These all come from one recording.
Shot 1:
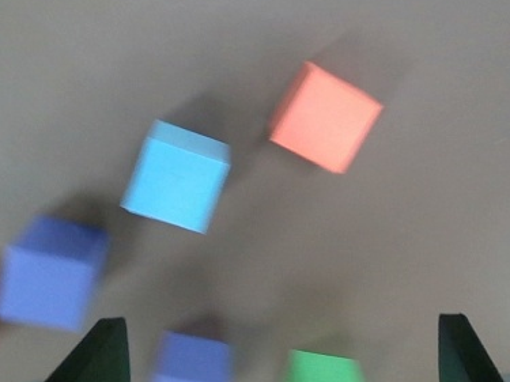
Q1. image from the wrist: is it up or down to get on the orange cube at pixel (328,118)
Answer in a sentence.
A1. Move up in the image.

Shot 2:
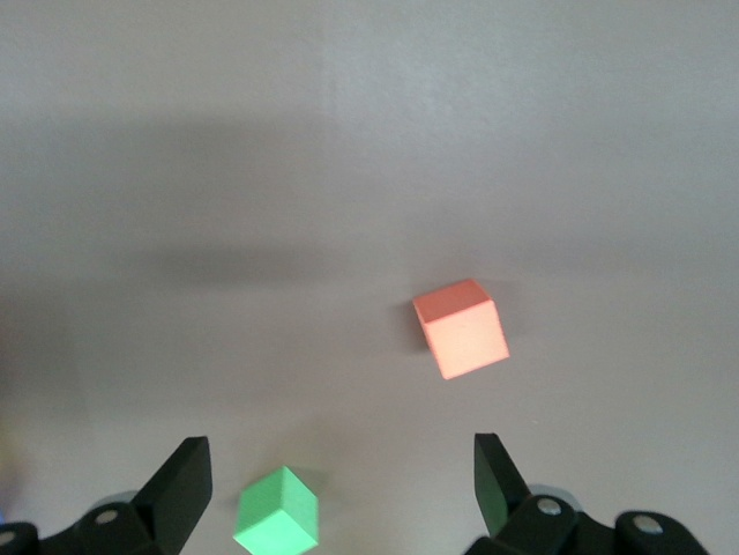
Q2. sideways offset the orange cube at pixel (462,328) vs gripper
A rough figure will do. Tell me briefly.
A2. Something like 92mm to the right.

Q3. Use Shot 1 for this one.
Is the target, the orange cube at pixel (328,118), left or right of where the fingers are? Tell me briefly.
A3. Right, that's it.

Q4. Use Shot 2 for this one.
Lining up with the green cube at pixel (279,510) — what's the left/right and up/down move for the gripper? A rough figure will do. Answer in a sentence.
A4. 79mm to the left and 198mm down should do it.

